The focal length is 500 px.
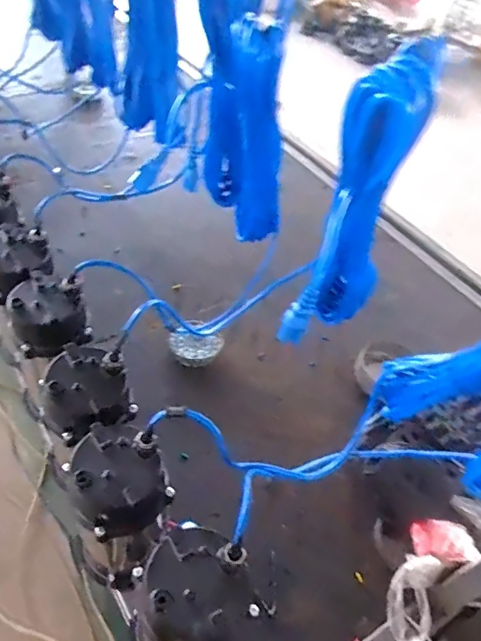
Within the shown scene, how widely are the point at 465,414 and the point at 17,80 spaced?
1428mm

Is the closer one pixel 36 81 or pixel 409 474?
pixel 409 474

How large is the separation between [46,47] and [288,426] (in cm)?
117.4

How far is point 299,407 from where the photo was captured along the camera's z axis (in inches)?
41.80

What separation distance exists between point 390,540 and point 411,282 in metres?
0.97

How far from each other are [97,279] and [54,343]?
1.257 feet

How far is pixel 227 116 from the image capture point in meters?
0.75

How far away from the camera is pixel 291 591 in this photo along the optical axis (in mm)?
805

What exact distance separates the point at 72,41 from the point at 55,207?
0.35 m

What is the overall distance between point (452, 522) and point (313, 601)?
0.835 feet

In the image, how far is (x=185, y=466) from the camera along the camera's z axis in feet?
2.87

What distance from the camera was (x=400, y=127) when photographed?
47.8 centimetres

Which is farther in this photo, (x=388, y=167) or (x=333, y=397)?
(x=333, y=397)

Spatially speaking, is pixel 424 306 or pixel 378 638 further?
pixel 424 306

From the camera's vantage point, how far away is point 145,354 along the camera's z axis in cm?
100.7

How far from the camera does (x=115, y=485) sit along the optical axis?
0.58 m

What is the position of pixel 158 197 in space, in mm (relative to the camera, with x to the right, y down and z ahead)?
(-198, -293, 1207)

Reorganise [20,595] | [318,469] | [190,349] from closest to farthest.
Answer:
[318,469] < [190,349] < [20,595]

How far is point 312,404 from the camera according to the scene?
1.06 m

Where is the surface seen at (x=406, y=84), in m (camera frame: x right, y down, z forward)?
(0.143, -0.205, 0.462)

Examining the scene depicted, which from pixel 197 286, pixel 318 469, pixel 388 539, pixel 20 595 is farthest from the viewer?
pixel 20 595

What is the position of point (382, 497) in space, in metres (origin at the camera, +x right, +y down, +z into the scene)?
(0.233, 0.295, 0.846)

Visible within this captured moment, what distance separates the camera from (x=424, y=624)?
0.73m
